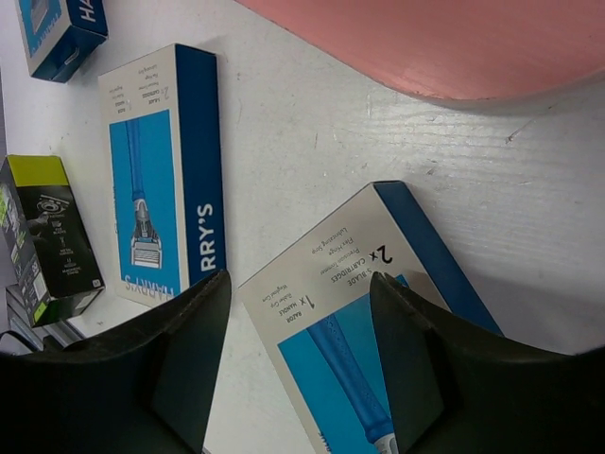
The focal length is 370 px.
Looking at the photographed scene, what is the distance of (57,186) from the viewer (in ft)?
1.436

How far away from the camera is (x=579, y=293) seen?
148mm

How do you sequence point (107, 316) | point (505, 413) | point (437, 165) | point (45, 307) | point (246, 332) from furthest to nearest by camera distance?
point (107, 316)
point (45, 307)
point (246, 332)
point (437, 165)
point (505, 413)

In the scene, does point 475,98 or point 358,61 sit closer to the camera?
point 475,98

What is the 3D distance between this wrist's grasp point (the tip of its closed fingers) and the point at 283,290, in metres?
0.056

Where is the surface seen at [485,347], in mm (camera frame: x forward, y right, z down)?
(70, 35, 23)

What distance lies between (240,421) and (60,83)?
423mm

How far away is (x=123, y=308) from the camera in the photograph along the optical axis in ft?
1.313

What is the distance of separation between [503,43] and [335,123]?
0.313ft

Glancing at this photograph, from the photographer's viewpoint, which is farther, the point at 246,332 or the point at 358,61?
the point at 246,332

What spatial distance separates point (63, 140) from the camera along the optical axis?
0.446 meters

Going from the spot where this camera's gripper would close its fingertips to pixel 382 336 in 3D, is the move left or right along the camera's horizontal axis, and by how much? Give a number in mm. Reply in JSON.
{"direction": "right", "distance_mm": 31}

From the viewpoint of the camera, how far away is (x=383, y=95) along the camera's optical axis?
7.47 inches

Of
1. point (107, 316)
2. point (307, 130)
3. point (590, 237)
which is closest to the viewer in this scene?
point (590, 237)

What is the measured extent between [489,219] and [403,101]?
0.230ft

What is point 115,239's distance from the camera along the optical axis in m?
0.322

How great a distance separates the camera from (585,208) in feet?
0.470

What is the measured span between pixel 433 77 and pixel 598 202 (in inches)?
3.13

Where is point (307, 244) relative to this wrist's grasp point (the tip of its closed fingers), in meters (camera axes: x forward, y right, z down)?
(0.039, 0.007, -0.009)

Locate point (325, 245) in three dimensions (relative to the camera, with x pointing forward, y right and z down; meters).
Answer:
(0.182, 0.012, 0.010)

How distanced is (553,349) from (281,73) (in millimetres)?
203

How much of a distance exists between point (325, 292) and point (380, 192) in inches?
2.25

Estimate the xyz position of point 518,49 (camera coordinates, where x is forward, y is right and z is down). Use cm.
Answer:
(12.7, 7.5, -6.1)

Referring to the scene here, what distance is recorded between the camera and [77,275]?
0.406 metres

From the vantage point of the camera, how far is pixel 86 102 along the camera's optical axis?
39.7cm

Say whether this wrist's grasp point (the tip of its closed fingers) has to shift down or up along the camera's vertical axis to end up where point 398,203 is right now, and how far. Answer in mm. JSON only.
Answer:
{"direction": "up", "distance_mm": 29}

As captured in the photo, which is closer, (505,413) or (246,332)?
(505,413)
